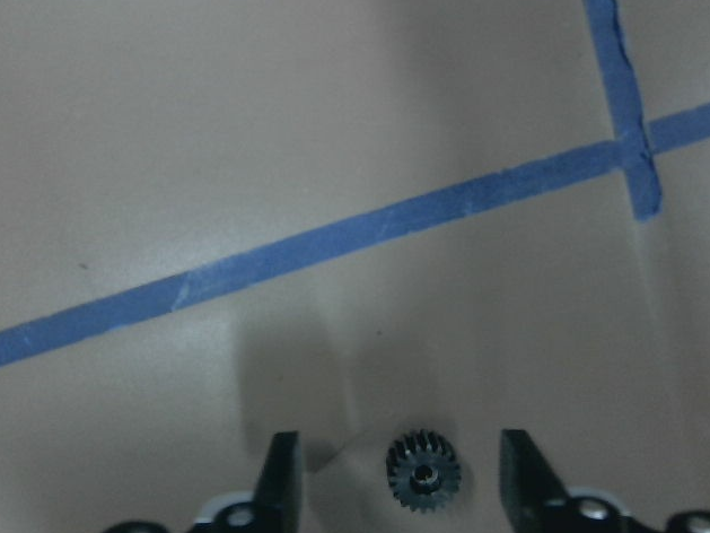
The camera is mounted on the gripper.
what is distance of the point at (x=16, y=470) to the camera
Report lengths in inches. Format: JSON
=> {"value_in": 6}
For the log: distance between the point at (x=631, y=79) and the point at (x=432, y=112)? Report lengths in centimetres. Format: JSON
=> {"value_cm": 6}
